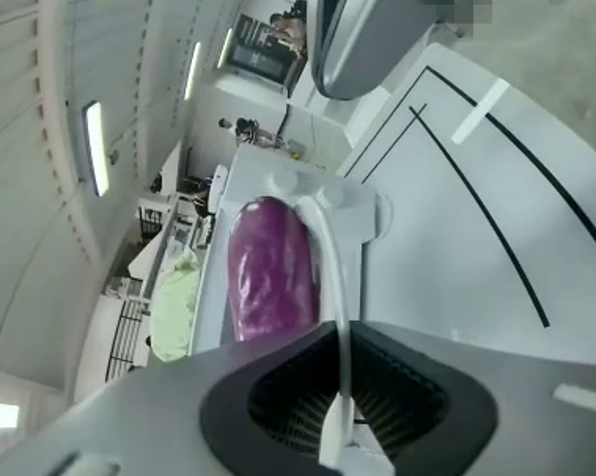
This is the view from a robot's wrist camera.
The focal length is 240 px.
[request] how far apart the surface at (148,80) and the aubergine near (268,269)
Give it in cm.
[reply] ~430.3 centimetres
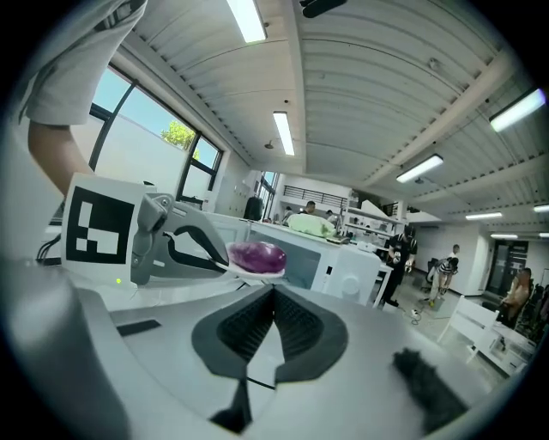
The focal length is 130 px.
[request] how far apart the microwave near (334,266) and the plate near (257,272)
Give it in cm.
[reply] ~19.3 centimetres
